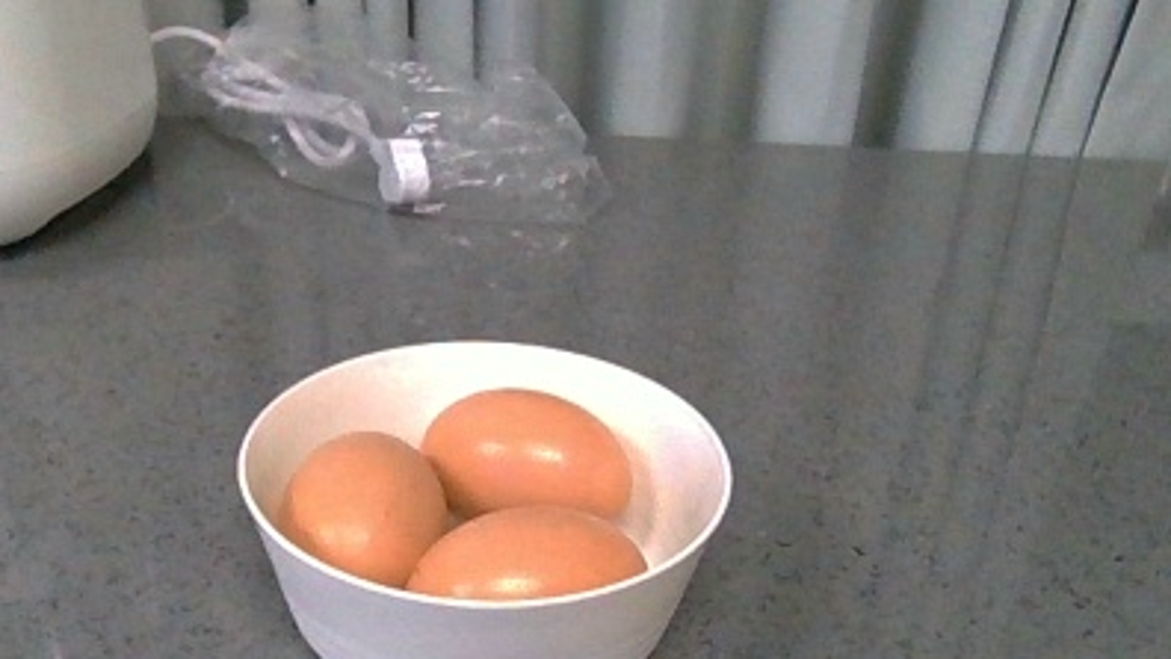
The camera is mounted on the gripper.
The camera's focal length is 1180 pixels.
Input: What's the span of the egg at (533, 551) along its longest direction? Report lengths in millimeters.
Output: That's around 48 millimeters.
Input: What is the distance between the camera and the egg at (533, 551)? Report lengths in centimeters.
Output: It's about 25.7 centimeters away.
